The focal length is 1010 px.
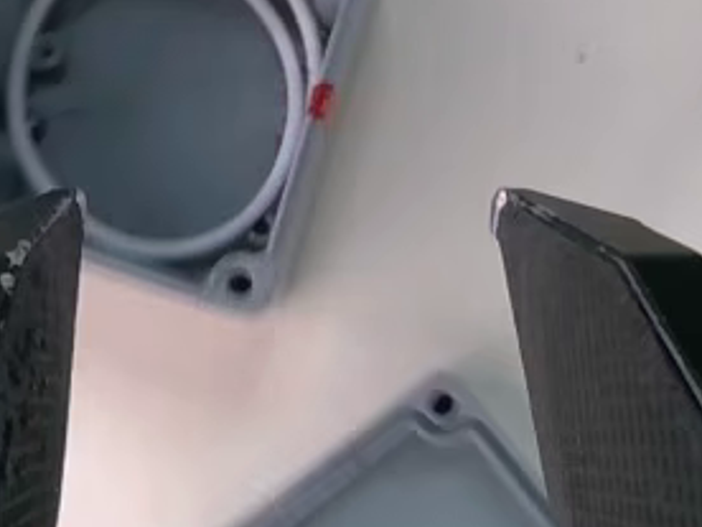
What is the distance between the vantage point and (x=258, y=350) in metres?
0.202

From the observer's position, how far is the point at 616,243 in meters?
0.083

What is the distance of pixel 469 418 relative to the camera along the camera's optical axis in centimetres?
20.1

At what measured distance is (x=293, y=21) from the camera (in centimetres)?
18.9

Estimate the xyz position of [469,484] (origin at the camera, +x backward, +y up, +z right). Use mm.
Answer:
(-199, -41, 21)

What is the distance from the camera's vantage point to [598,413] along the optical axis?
0.084 m

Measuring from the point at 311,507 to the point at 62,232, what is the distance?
0.123 meters

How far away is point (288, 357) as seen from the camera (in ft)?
0.664

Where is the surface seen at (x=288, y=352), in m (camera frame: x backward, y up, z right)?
(-0.202, -0.017, -0.013)

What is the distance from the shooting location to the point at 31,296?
0.248 feet

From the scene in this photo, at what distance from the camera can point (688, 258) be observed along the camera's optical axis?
0.262ft

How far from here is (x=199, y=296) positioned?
16.4 centimetres

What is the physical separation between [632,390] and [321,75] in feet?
0.347

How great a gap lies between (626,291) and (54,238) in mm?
46

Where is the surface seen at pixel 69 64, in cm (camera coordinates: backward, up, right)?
(-19.7, 4.0, -5.7)

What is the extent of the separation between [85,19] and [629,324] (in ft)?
0.502
